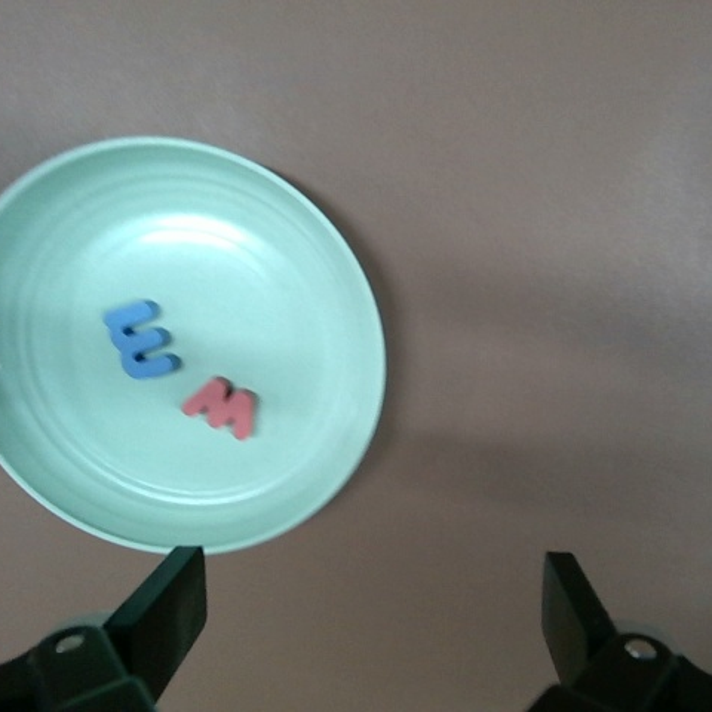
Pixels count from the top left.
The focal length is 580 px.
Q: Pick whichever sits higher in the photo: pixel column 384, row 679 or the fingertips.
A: The fingertips are higher in the photo.
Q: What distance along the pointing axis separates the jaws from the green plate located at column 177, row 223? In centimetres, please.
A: Roughly 12.1 cm ahead of the tips.
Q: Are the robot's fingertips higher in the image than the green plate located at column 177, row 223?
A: No.
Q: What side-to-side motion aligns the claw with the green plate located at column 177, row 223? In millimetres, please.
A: Roughly 102 mm to the left for the green plate located at column 177, row 223.
